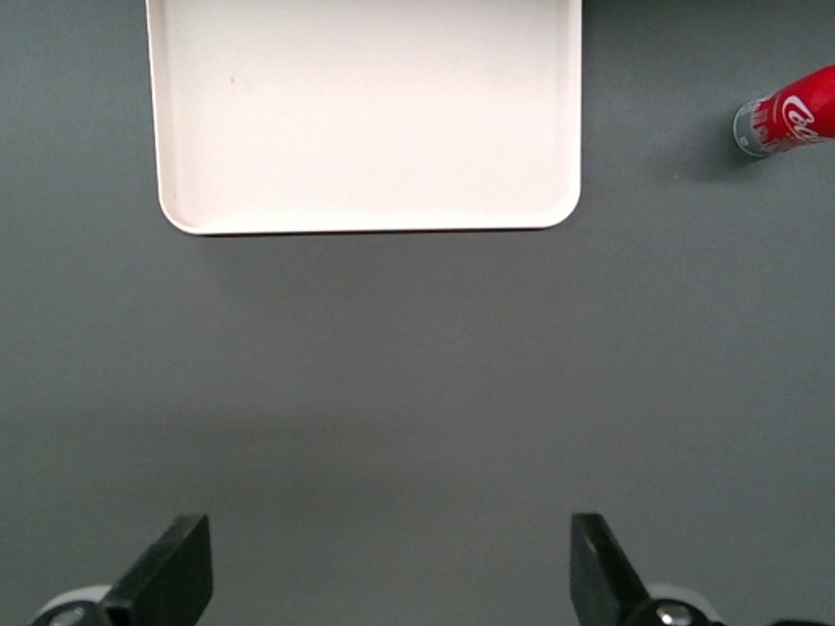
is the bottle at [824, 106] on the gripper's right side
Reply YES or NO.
YES

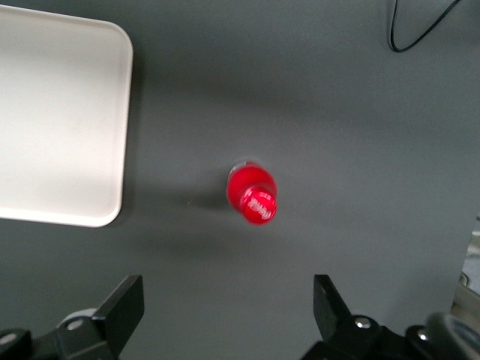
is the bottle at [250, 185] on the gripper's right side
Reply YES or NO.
YES

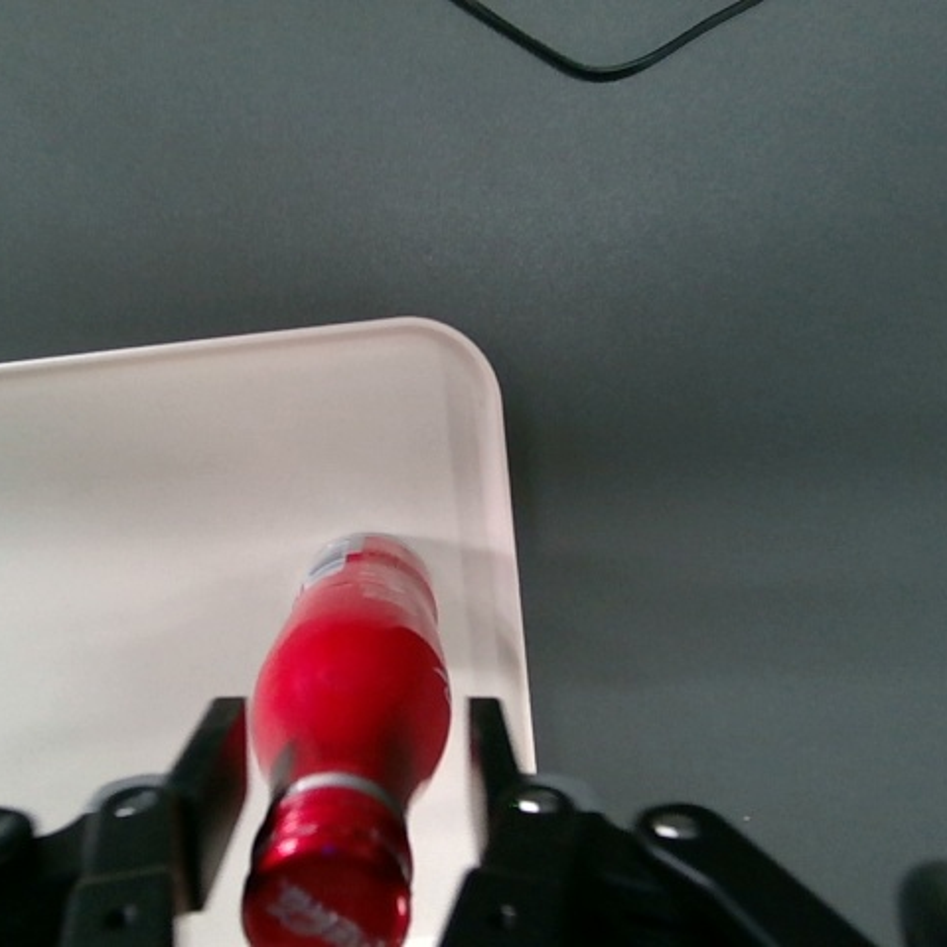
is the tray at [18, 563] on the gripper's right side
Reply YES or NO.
NO

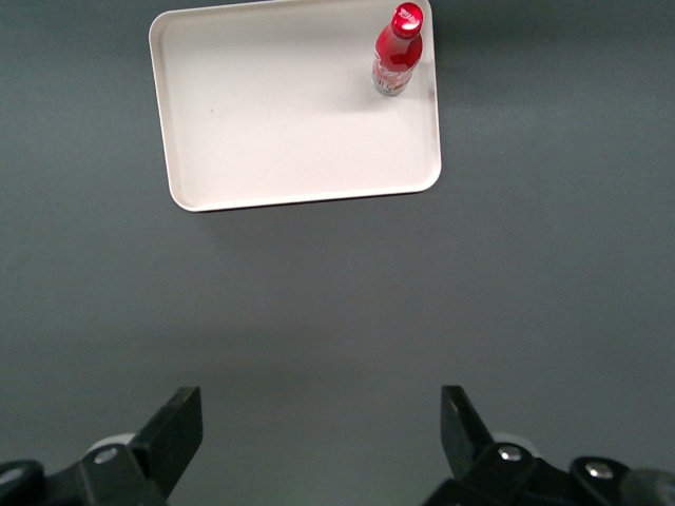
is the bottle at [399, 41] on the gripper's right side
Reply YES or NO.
YES

